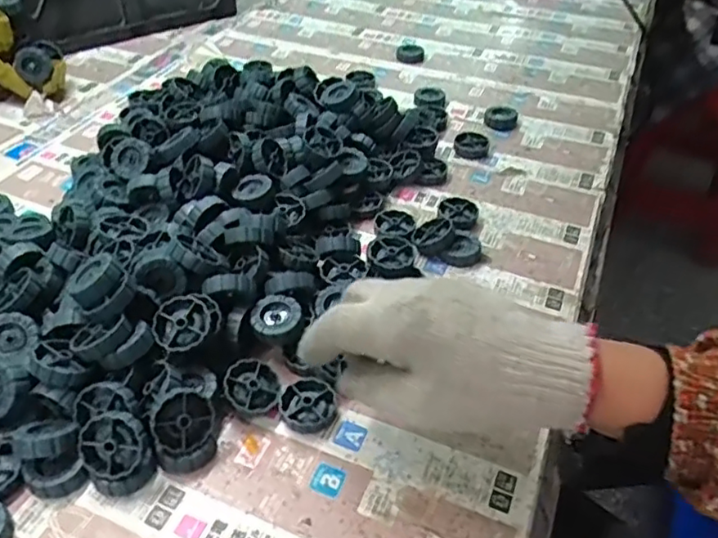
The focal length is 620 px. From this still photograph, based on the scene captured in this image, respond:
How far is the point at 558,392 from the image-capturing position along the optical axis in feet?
1.05

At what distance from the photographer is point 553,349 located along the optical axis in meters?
0.33

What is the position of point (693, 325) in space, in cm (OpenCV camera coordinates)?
(82.0, 13.7, 150.5)

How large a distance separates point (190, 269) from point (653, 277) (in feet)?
4.26

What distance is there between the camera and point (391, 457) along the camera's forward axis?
0.41 meters

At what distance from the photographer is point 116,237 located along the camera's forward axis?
49.5cm

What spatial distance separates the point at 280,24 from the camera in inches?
36.55

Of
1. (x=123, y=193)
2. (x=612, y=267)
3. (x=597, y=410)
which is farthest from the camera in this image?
(x=612, y=267)

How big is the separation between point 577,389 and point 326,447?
177mm

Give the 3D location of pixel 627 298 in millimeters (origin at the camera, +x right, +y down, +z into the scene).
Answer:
(652, 72, 1492)

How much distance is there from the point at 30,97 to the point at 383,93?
42.2 cm

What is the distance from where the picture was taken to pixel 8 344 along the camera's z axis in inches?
17.12

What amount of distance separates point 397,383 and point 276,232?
7.92 inches

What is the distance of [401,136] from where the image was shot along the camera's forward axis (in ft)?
2.15

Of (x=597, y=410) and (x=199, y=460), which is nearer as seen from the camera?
(x=597, y=410)

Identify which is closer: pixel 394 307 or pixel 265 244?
pixel 394 307

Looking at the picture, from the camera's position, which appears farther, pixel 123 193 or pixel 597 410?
pixel 123 193

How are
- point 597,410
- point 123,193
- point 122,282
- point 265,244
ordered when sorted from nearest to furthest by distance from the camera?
point 597,410 < point 122,282 < point 265,244 < point 123,193

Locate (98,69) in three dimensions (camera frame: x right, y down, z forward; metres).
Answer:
(-0.350, -0.268, 0.827)

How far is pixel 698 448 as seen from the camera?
0.32 meters

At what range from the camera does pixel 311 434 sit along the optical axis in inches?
16.67

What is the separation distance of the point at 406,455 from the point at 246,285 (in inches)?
6.51

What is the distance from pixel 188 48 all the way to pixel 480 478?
724 millimetres
